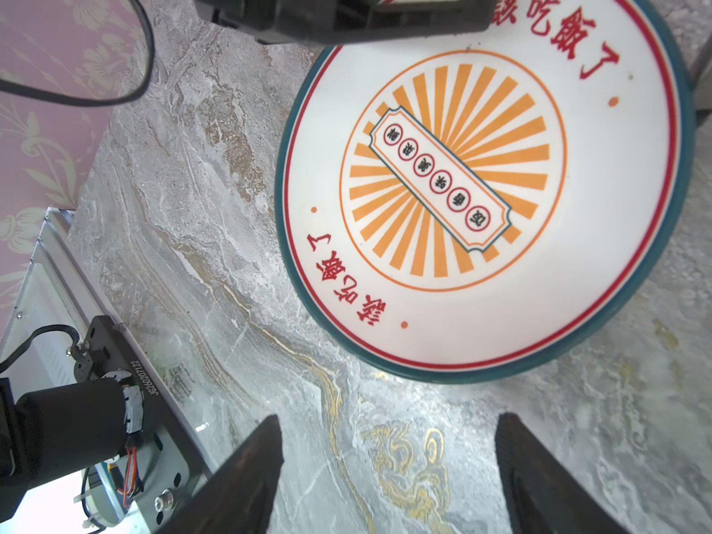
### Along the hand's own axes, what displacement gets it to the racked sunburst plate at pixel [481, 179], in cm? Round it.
right: 5 / up: 5 / forward: 9

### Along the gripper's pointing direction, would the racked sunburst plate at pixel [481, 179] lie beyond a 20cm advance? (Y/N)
N

